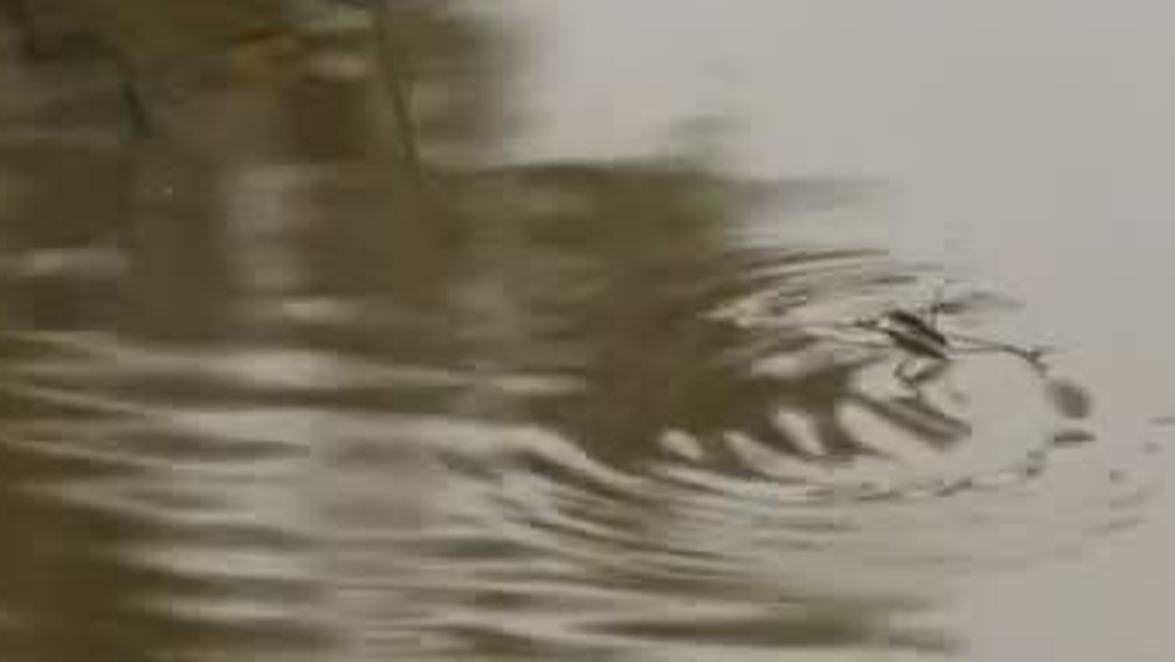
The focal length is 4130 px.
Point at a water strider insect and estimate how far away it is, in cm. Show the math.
Location: (952, 346)
Opposite edges: (863, 322), (1090, 405)
Size in the image = sqrt((1090 - 863)^2 + (405 - 322)^2) = 242 px
Physical size ≈ 2.3 cm
Distance from the camera = focal length * physical size / size in the image = 4130 * 2.3 / 242 = 39.3 cm
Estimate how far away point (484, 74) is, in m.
0.45
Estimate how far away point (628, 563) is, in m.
0.36
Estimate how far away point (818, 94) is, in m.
0.44
